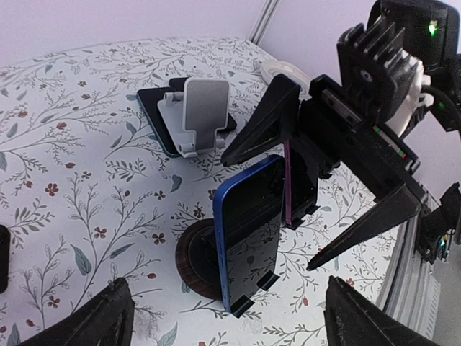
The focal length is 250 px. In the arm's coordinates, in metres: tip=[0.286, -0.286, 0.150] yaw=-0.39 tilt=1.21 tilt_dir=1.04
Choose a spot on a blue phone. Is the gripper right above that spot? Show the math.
Blue phone: at (248, 200)
Spot straight below the gripper: (173, 324)
Error right in the picture ≈ 0.022 m
Error up in the picture ≈ 0.068 m
Picture right, in the arm's axes = (cos(yaw), sin(yaw)) = (cos(-0.39), sin(-0.39)) = (0.925, -0.380)
Picture up, in the arm's axes = (-sin(yaw), cos(yaw)) = (0.380, 0.925)
Move = error right × picture right + error up × picture up = 0.022 × (0.925, -0.380) + 0.068 × (0.380, 0.925) = (0.046, 0.055) m
Target = tip + move = (0.286, -0.286) + (0.046, 0.055) = (0.332, -0.231) m
Distance to move = √(0.046² + 0.055²) = 0.072 m
Lined up (within 0.02 m)? 0.072 ≥ 0.02, so no
